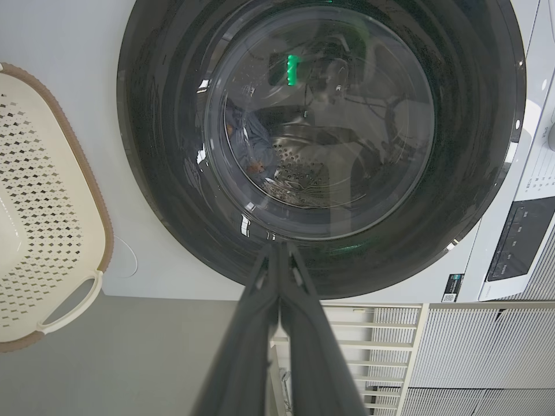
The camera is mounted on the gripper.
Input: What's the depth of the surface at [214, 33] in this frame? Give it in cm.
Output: 30.2 centimeters.
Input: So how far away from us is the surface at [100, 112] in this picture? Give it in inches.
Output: 14.5 inches.
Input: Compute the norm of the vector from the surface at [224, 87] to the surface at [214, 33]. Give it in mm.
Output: 66 millimeters.
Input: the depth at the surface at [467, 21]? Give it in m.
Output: 0.256 meters.
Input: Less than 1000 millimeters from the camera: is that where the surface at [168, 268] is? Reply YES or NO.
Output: YES.
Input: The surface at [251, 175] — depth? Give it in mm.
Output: 414 millimeters.
